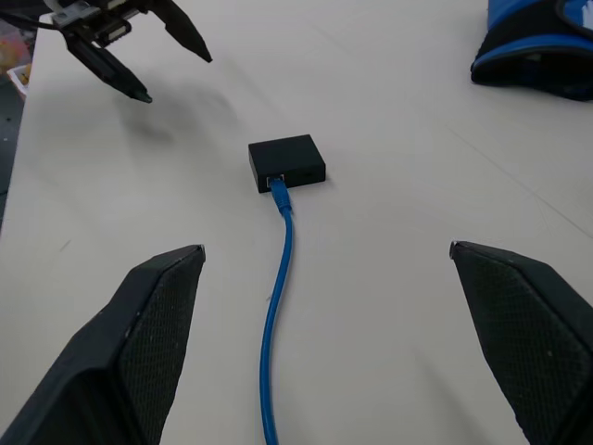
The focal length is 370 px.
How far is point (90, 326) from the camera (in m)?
0.063
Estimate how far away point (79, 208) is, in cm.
28.1
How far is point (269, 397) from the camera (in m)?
0.179
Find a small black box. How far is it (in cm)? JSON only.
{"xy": [293, 159], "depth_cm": 28.9}
